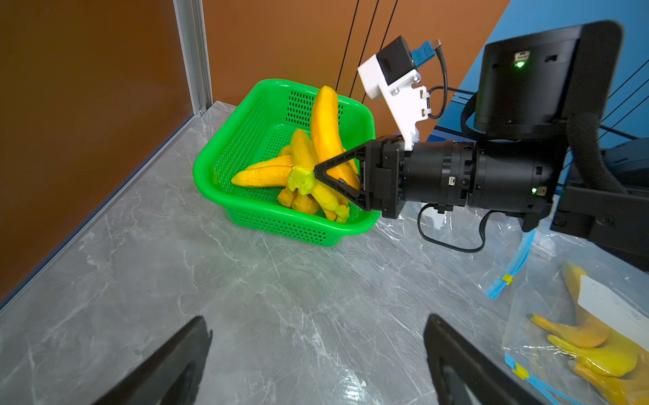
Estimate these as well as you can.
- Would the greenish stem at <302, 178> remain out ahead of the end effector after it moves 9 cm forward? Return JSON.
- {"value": true}
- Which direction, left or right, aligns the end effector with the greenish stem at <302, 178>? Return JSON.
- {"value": "left"}
